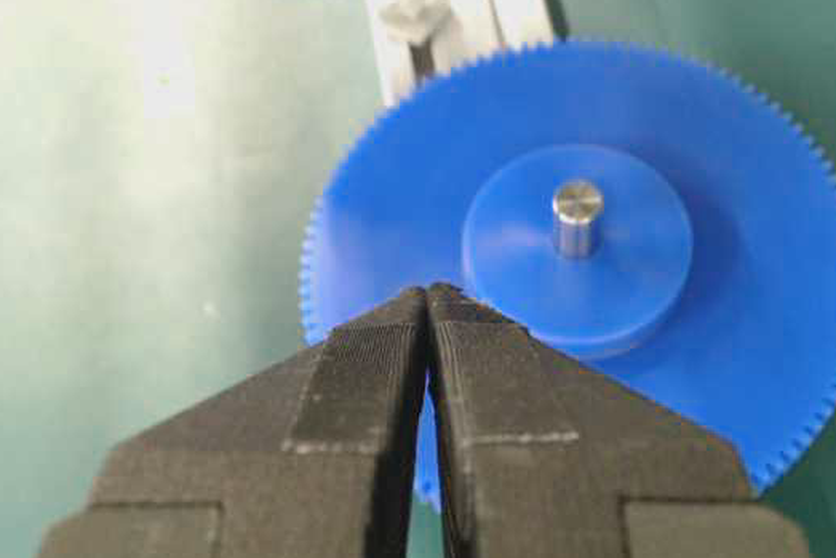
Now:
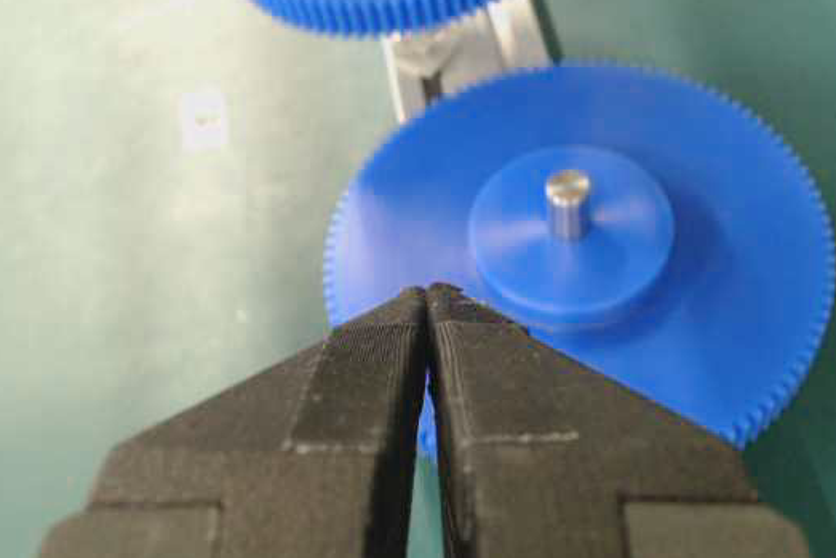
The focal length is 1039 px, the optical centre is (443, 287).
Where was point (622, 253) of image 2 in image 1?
[635, 274]
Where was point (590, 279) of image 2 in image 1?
[599, 303]
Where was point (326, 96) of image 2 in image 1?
[304, 56]
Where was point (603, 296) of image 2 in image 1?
[613, 324]
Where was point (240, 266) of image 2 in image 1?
[208, 250]
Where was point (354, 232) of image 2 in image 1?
[335, 235]
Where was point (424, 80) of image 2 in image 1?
[412, 48]
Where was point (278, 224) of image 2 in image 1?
[250, 203]
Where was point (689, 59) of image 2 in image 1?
[704, 27]
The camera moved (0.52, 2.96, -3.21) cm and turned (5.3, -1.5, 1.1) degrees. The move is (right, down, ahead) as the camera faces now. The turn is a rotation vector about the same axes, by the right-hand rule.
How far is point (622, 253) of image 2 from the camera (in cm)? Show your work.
Match in image 1: (635, 274)
Lens distortion: small
Without the rotation = (635, 274) rotated by (-5.3, 1.5, -1.1) degrees = (665, 366)
Disparity in y = 366 - 253 = 113 px
Pixels from centre = 366 - 287 = 79 px
Depth = (focal length × move down - pixels from centre × move ahead) / disparity = (1039 × 2.96 - 79 × (-3.21)) / 113 = (3075.44 - (-253.59)) / 113 = 3329.03 / 113 = 29.5 cm
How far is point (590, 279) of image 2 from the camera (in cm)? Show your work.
Match in image 1: (599, 303)
Lens distortion: small
Without the rotation = (599, 303) rotated by (-5.3, 1.5, -1.1) degrees = (629, 397)
Disparity in y = 397 - 279 = 118 px
Pixels from centre = 397 - 287 = 110 px
Depth = (focal length × move down - pixels from centre × move ahead) / disparity = (1039 × 2.96 - 110 × (-3.21)) / 118 = (3075.44 - (-353.1)) / 118 = 3428.54 / 118 = 29.1 cm
